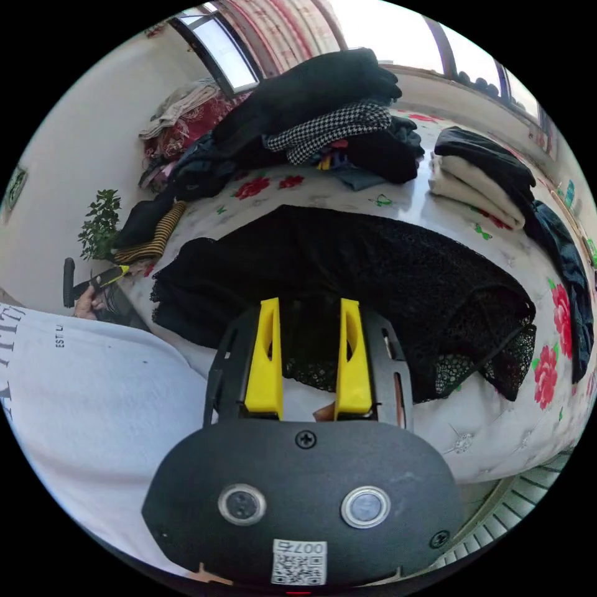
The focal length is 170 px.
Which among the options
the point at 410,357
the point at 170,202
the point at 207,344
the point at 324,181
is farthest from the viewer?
the point at 170,202

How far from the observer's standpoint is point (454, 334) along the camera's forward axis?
0.650 ft

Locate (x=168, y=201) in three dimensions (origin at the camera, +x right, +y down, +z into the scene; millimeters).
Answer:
(-685, -545, 662)

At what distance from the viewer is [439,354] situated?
0.662 ft

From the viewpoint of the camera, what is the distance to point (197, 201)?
0.755 meters

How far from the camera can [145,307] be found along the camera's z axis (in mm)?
531

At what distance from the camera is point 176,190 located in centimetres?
72.6

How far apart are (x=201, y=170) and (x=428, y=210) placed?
3.037ft

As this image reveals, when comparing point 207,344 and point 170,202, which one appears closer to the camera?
point 207,344

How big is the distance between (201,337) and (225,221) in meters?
0.426

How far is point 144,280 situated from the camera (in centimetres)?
62.2

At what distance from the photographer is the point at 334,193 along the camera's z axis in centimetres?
44.5

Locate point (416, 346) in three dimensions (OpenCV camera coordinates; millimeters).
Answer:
(166, 58, 214)

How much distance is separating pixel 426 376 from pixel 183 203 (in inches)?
46.52

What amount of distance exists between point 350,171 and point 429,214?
10.15 inches

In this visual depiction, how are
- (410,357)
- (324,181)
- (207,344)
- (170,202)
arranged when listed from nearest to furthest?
1. (410,357)
2. (207,344)
3. (324,181)
4. (170,202)

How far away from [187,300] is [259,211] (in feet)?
1.157

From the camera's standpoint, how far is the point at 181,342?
15.32 inches

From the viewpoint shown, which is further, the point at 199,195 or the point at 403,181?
the point at 199,195

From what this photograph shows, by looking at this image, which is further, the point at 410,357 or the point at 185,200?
the point at 185,200

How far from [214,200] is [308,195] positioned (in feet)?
1.609

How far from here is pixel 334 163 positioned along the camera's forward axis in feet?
1.382

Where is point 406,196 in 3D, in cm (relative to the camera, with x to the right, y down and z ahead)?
(29.0, -29.8, 37.0)
